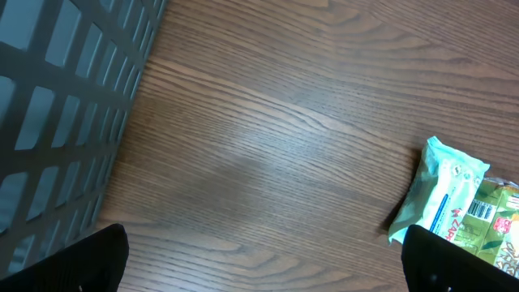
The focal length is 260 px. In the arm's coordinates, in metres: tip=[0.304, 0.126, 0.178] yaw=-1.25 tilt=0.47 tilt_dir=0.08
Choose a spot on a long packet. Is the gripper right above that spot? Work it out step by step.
Long packet: at (449, 174)
Where the gripper would land: (238, 178)
Error right in the picture ≈ 0.219 m
Error up in the picture ≈ 0.007 m
Picture right, in the arm's axes = (cos(yaw), sin(yaw)) = (cos(-1.25), sin(-1.25)) = (0.315, -0.949)
Picture up, in the arm's axes = (-sin(yaw), cos(yaw)) = (0.949, 0.315)
Move = error right × picture right + error up × picture up = 0.219 × (0.315, -0.949) + 0.007 × (0.949, 0.315) = (0.076, -0.206) m
Target = tip + move = (0.304, 0.126) + (0.076, -0.206) = (0.380, -0.080) m
Length of the move = √(0.076² + (-0.206)²) = 0.220 m
Lined up (within 0.02 m)? 0.220 ≥ 0.02, so no
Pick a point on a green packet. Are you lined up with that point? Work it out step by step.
Green packet: at (487, 236)
Where the gripper would land: (238, 178)
Error right in the picture ≈ 0.275 m
Error up in the picture ≈ -0.062 m
Picture right, in the arm's axes = (cos(yaw), sin(yaw)) = (cos(-1.25), sin(-1.25)) = (0.315, -0.949)
Picture up, in the arm's axes = (-sin(yaw), cos(yaw)) = (0.949, 0.315)
Move = error right × picture right + error up × picture up = 0.275 × (0.315, -0.949) + (-0.062) × (0.949, 0.315) = (0.028, -0.281) m
Target = tip + move = (0.304, 0.126) + (0.028, -0.281) = (0.332, -0.155) m
Length of the move = √(0.028² + (-0.281)²) = 0.282 m
Lined up (within 0.02 m)? 0.282 ≥ 0.02, so no
